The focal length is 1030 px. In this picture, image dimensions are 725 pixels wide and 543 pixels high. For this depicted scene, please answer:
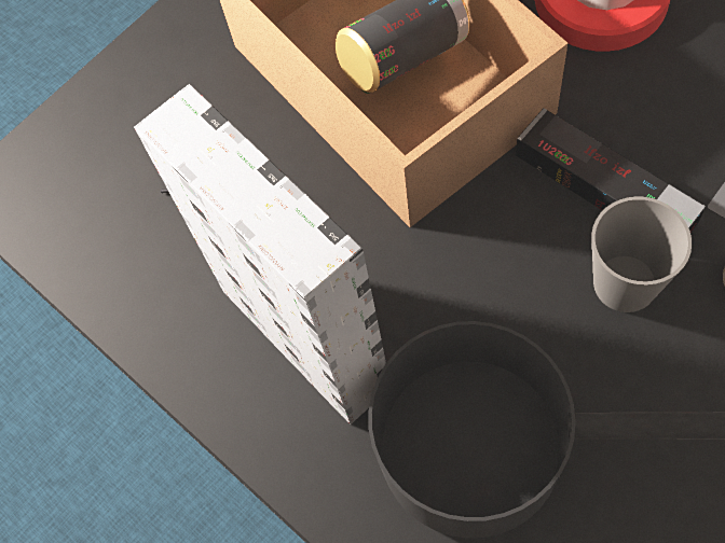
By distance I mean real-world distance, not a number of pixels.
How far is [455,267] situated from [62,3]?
159.9 centimetres

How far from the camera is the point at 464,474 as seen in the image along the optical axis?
36.18 inches

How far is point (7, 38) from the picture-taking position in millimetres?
2257

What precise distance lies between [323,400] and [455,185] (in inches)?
9.96

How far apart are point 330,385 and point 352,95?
365 millimetres

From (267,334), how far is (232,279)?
99 mm

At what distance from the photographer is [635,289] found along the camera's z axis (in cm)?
89.5

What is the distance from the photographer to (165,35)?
45.40 inches

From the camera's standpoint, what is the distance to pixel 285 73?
40.99 inches

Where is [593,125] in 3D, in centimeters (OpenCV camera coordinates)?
(23.8, -15.0, 105.8)

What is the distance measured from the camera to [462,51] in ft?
3.63

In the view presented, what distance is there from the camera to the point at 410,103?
1084 millimetres

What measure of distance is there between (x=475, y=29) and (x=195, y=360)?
448 millimetres

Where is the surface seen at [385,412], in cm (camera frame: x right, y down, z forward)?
(2.1, 12.7, 92.9)

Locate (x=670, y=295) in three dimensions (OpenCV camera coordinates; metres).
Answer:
(0.292, 0.023, 0.975)

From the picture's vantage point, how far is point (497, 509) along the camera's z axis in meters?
0.90

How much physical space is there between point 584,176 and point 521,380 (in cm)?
21.0

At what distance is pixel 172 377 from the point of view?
3.233 ft
